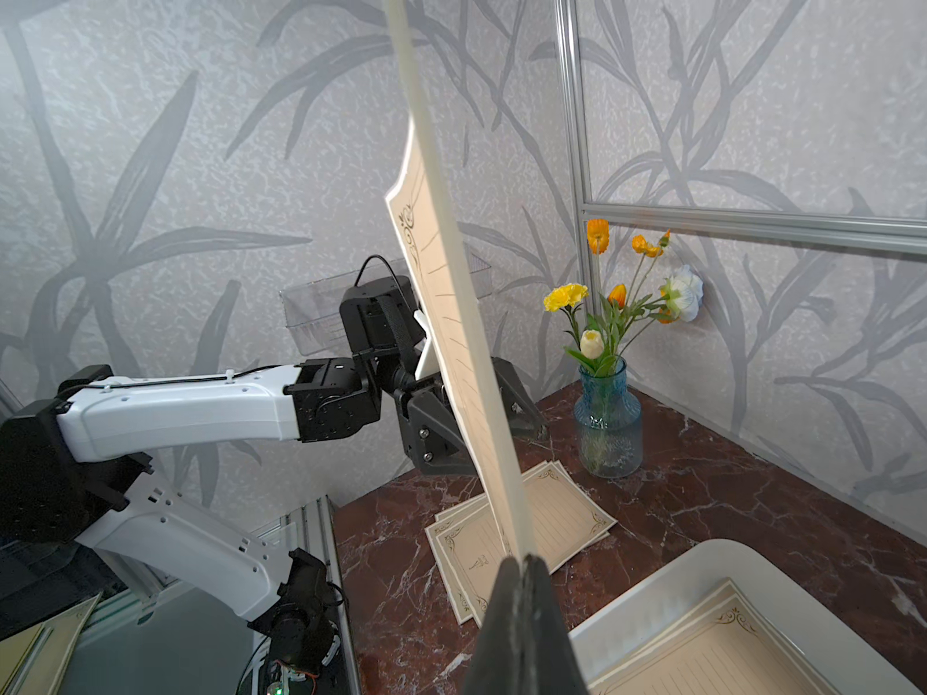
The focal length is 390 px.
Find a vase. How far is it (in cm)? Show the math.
Location: (608, 409)
Edge pixels: (602, 377), (616, 477)
Size in pixels = √((616 − 602)² + (477 − 377)²) = 101 px
Actual size ≈ 18.4 cm
Depth = focal length × actual size / size in pixels = 390 × 18.4 / 101 = 71.0 cm
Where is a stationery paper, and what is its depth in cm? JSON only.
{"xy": [573, 522], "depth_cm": 65.7}
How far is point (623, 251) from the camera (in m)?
0.875
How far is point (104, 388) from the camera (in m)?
0.337
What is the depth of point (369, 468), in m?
0.853
